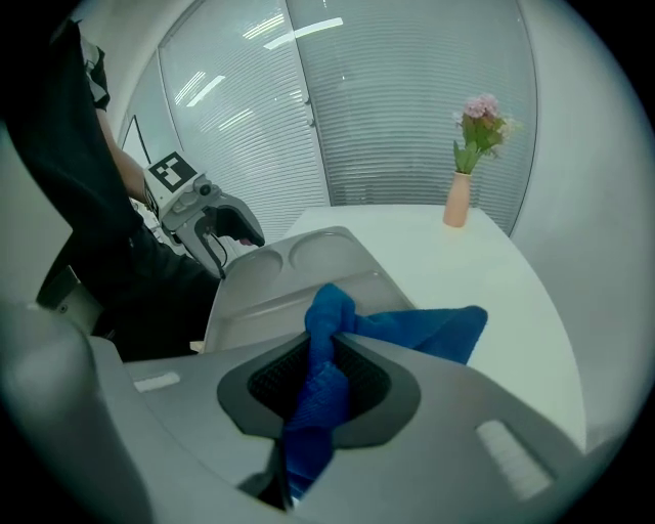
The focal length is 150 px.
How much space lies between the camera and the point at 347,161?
673mm

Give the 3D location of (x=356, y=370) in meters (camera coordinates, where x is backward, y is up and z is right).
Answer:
(-0.076, -0.064, 0.017)

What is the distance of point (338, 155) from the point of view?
66.6cm

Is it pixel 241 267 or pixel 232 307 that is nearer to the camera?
pixel 232 307

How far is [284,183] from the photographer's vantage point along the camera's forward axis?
33.03 inches

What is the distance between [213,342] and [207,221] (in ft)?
0.58

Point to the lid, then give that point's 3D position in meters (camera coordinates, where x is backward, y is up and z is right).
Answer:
(307, 270), at (-0.157, -0.013, -0.020)

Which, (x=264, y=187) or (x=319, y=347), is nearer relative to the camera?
(x=319, y=347)

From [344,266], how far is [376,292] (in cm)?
4.2

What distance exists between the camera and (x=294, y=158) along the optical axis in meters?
0.73

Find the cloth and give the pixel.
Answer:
[410,328]

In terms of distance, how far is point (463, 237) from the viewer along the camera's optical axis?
0.913 ft

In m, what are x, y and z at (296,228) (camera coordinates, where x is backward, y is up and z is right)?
(-0.452, 0.088, -0.091)

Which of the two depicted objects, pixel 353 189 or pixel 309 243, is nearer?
pixel 309 243

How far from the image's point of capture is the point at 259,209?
1.01 m

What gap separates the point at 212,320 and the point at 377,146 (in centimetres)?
80.4

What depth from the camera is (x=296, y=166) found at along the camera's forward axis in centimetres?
75.4

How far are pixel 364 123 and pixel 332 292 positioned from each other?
0.76 meters

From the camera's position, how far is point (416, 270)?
9.54 inches
